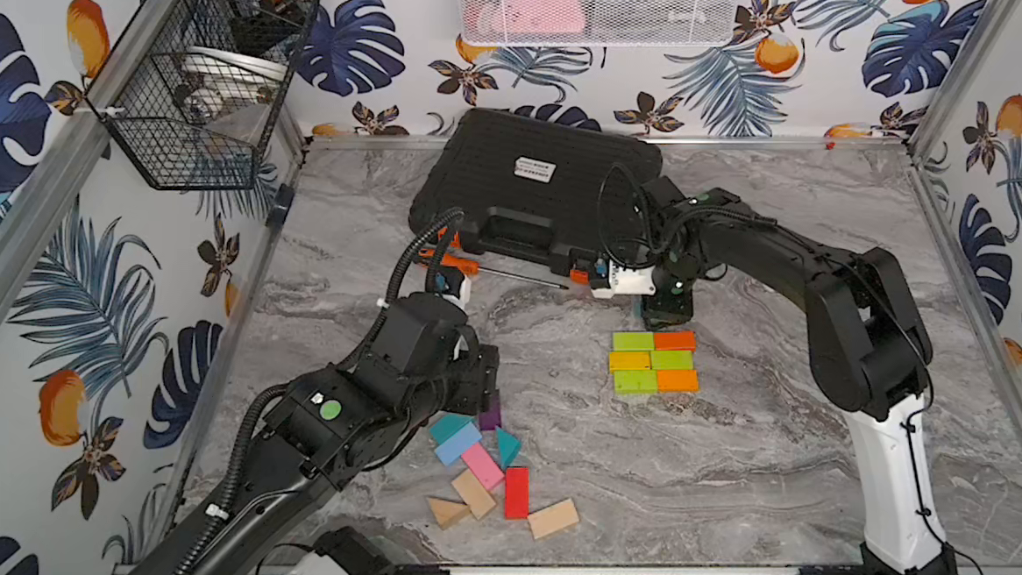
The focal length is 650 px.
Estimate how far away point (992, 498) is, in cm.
84.2
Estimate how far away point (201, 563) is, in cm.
43.3
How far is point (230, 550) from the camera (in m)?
0.442
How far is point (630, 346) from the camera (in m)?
0.960
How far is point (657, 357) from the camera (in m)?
0.949
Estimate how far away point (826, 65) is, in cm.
114.6
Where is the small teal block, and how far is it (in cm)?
(508, 449), 86.1 cm
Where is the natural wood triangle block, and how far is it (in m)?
(445, 511), 0.811 m
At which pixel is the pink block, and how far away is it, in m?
(483, 464), 0.857 m
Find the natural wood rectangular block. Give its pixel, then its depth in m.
(544, 521), 0.815 m
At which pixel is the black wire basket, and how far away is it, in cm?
(195, 92), 84.8 cm
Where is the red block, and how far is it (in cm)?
(517, 478), 84.5 cm
